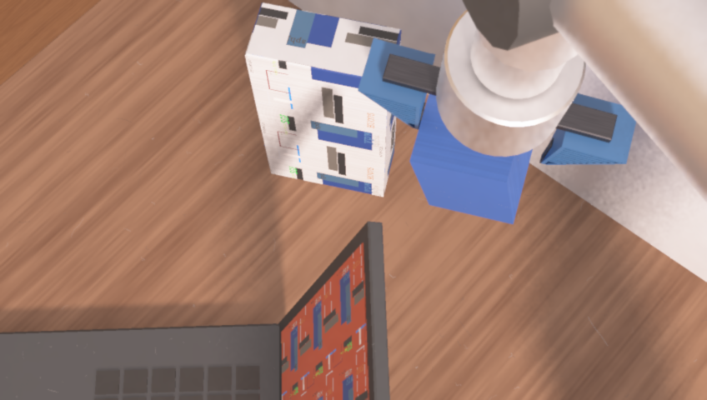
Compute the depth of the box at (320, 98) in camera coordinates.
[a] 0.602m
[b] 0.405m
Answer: a
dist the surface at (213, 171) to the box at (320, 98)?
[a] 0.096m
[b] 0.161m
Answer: b
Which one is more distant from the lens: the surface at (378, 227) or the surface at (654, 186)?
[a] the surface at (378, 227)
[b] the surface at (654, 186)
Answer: b
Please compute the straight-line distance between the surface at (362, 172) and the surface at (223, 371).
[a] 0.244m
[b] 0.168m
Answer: b
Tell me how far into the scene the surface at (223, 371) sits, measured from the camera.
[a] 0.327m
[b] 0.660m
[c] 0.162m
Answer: b
